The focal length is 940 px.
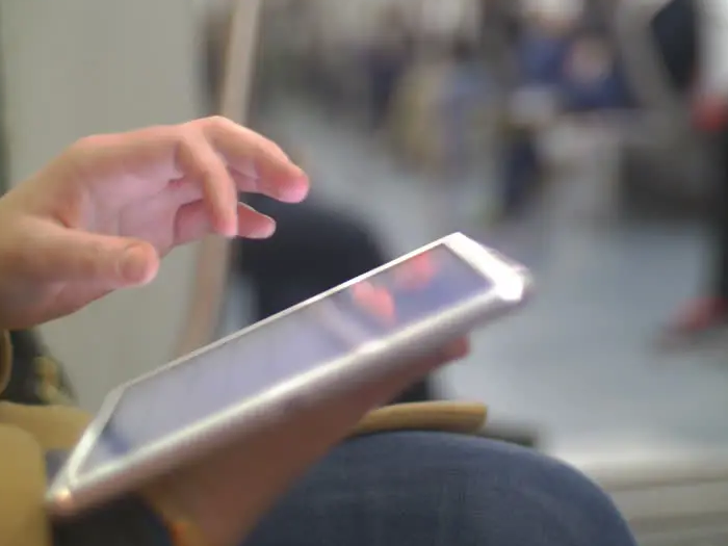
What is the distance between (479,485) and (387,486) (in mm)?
45

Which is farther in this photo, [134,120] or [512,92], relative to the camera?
[512,92]

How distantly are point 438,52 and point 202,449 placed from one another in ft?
10.0

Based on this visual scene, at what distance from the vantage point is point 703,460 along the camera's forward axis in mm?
1204

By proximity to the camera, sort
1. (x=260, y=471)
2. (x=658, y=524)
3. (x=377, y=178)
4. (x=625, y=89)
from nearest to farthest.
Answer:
(x=260, y=471) < (x=658, y=524) < (x=625, y=89) < (x=377, y=178)

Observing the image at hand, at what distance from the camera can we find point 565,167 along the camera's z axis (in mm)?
3154

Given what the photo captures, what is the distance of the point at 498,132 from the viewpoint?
3074 millimetres

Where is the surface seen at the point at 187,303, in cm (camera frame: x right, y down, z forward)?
(-19, 3, 106)

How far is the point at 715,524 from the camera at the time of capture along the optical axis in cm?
100

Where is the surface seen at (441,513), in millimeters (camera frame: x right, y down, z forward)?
(37, 115, 454)

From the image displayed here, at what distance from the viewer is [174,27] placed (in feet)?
3.34

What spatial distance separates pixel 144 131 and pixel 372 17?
3.95m

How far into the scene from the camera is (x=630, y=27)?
9.00 feet

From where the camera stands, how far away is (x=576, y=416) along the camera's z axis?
1.54 m

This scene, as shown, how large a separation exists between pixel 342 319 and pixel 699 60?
8.13ft

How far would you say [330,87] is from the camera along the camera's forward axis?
13.3 feet

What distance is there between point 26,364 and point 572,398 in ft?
3.97

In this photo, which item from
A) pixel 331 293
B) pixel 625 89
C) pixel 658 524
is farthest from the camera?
pixel 625 89

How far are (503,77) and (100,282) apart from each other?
113 inches

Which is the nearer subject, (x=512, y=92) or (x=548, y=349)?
(x=548, y=349)

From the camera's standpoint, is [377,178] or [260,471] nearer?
[260,471]

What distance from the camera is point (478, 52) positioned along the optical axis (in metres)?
3.16

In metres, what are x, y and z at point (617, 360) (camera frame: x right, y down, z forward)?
(0.50, 0.17, 1.84)
